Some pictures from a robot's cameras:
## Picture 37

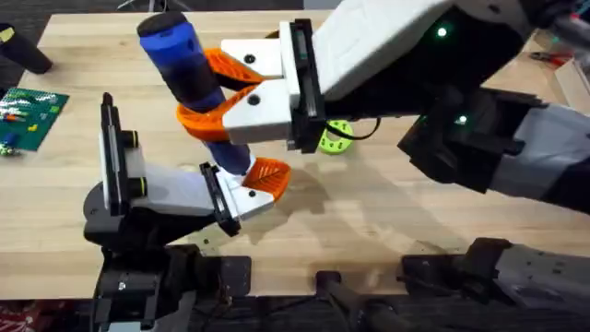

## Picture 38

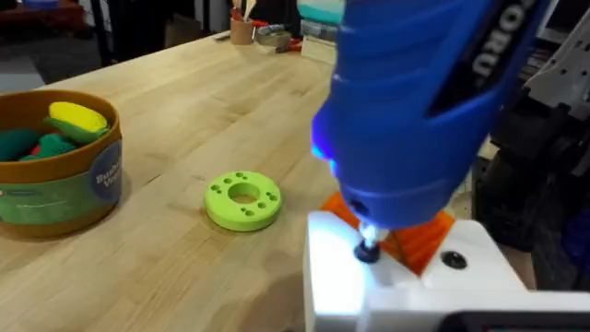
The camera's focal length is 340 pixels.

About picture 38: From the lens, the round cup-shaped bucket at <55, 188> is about 29 centimeters away.
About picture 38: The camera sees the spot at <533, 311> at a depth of 7 centimeters.
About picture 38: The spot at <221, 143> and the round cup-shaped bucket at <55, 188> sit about 23 centimeters from each other.
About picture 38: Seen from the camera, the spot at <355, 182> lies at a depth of 9 centimeters.
